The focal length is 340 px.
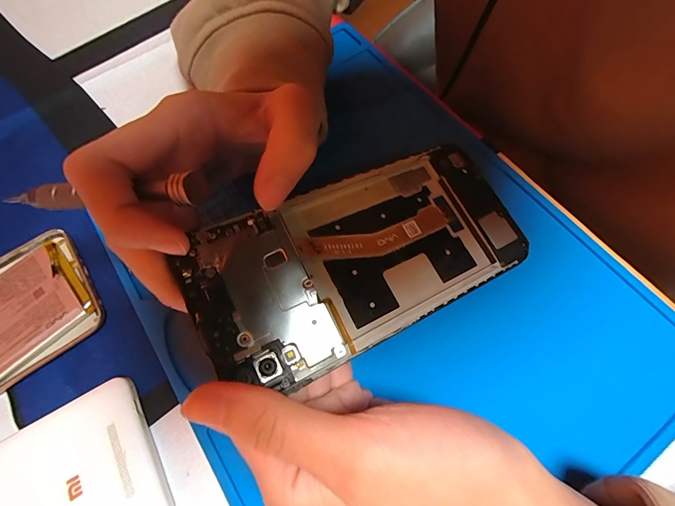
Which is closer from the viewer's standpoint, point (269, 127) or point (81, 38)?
point (269, 127)

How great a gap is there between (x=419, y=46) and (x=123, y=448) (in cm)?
57.5

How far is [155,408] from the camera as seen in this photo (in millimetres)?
172

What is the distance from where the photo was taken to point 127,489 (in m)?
0.152

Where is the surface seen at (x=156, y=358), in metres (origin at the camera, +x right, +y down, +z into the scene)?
(-0.096, 0.056, 0.181)

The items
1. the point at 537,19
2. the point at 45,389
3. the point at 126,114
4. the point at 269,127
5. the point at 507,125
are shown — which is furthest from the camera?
the point at 507,125

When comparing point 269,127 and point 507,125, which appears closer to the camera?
point 269,127

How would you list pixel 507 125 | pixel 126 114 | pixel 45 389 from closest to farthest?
1. pixel 45 389
2. pixel 126 114
3. pixel 507 125

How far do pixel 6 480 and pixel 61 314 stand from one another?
77 mm

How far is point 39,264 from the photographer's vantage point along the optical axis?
19.7cm

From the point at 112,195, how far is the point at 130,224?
0.033 ft

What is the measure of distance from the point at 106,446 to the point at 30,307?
91mm

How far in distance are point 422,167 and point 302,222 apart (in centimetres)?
7.0

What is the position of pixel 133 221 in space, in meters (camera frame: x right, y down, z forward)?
(-0.064, -0.010, 0.108)

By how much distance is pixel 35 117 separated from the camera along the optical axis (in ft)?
0.807

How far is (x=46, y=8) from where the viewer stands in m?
0.304

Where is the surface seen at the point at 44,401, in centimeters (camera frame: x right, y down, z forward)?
(-14.9, 7.6, 17.4)

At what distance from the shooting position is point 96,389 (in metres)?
0.170

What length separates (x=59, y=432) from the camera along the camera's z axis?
16.3 centimetres

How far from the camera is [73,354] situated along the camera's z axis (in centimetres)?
18.2

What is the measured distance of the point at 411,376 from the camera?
0.566ft

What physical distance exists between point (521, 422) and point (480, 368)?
3.0cm

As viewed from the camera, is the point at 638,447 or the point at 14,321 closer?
the point at 638,447
